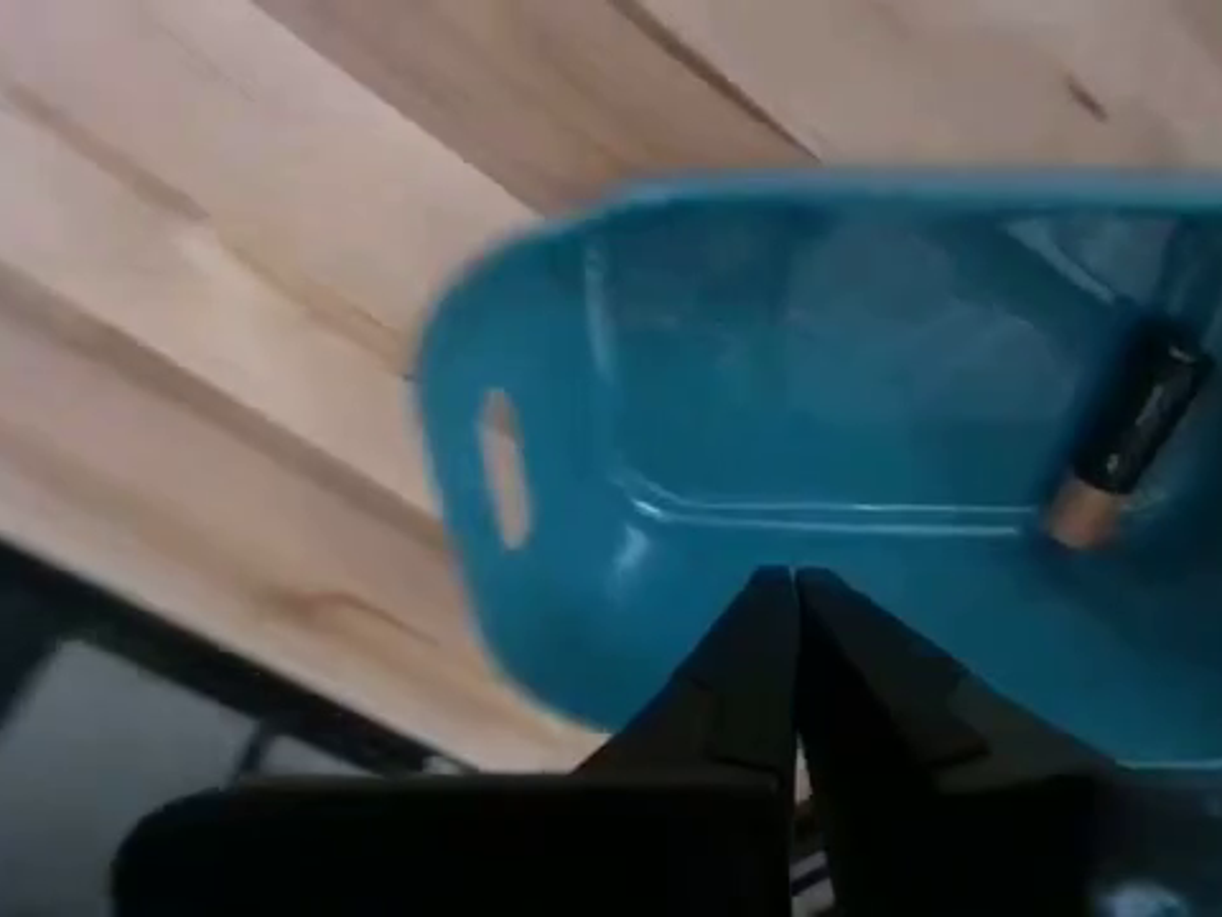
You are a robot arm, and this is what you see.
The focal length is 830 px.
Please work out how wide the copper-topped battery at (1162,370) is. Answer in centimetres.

Around 1.5 cm, I'd say.

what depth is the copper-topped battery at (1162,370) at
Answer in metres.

The camera is 0.169 m from the copper-topped battery at (1162,370).

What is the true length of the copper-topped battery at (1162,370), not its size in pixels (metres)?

It comes to about 0.055 m.

